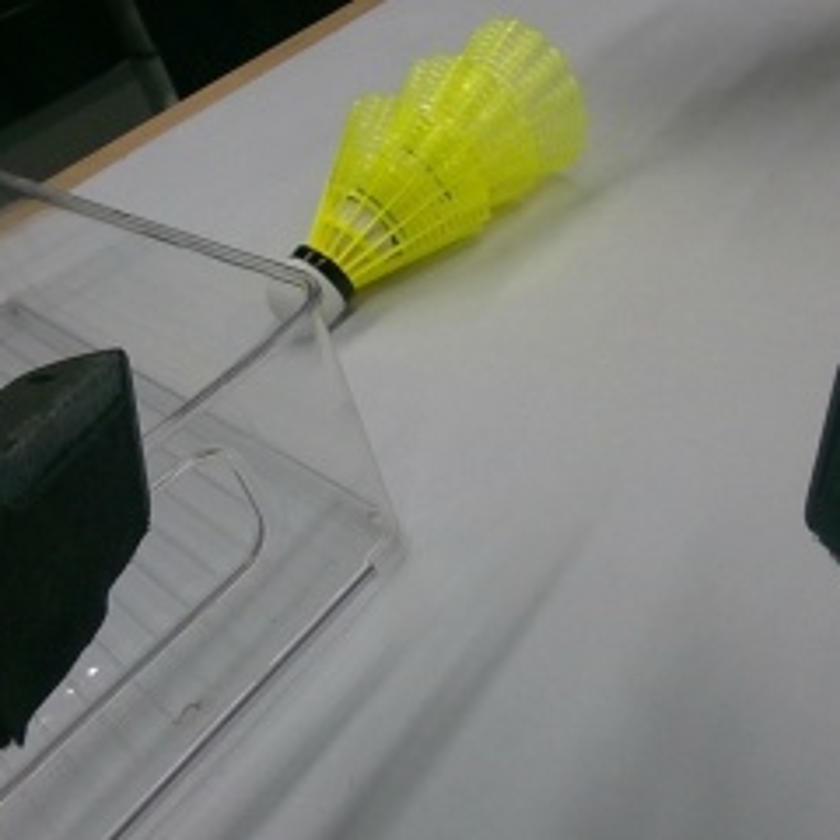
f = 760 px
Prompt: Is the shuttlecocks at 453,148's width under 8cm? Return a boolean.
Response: true

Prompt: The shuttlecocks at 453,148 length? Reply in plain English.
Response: The real-world length of the shuttlecocks at 453,148 comes to approximately 11.5cm.

